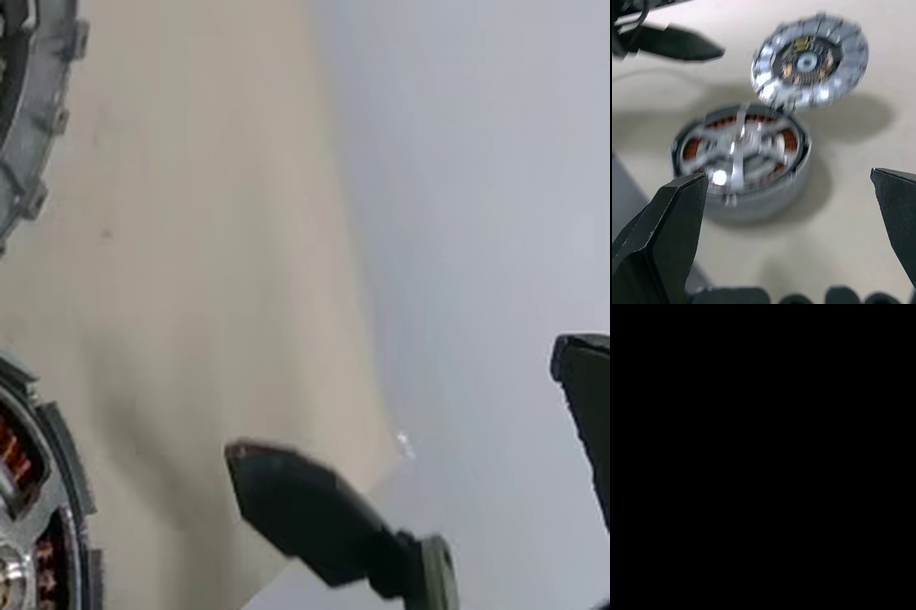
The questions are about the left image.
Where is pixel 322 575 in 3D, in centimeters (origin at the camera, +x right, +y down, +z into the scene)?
(0.4, 7.9, 28.5)

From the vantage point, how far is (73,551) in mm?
198

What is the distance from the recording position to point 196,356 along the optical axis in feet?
1.188

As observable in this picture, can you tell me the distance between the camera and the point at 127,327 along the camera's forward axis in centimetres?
30.6

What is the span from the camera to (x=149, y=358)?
0.319 meters

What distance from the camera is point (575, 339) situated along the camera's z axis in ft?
0.368

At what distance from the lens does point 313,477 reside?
27.0cm

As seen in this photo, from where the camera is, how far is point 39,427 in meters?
0.195

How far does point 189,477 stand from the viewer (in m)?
0.340

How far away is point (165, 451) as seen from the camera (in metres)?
0.323
